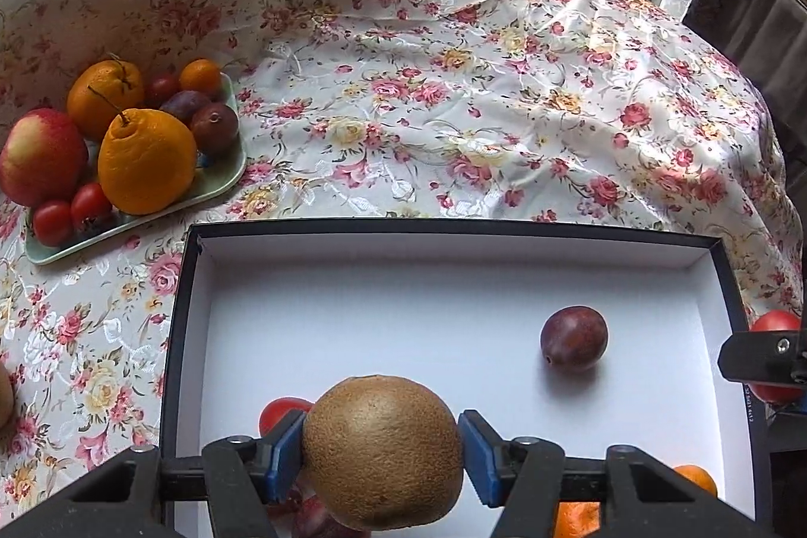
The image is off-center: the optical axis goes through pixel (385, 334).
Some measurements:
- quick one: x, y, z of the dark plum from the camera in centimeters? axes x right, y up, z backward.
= (9.5, -1.3, -20.9)
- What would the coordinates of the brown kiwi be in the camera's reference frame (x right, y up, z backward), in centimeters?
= (-0.1, -3.6, -12.0)
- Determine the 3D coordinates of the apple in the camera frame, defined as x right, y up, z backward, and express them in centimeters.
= (-23.1, 10.6, -21.8)
